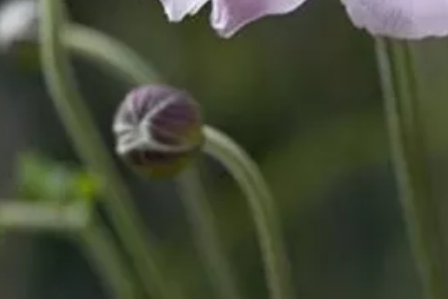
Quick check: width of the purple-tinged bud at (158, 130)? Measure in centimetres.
1.0cm
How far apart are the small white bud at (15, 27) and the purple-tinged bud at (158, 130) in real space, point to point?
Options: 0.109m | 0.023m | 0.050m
0.050m
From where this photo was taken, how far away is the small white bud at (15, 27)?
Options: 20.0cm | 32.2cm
32.2cm
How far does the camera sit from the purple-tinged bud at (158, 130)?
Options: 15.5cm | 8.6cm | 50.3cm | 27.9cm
27.9cm
